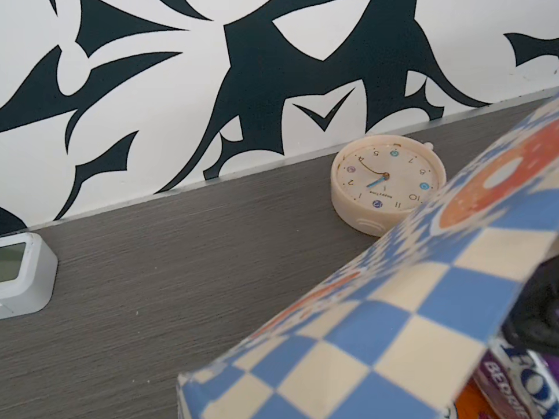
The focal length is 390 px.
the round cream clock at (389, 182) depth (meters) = 0.46
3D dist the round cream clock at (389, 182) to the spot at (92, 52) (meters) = 0.36
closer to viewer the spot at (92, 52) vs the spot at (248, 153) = spot at (92, 52)
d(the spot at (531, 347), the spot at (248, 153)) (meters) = 0.45
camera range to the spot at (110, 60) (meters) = 0.42
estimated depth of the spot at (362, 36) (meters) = 0.49
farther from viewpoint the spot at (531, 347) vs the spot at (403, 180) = spot at (403, 180)
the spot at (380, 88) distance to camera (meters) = 0.54
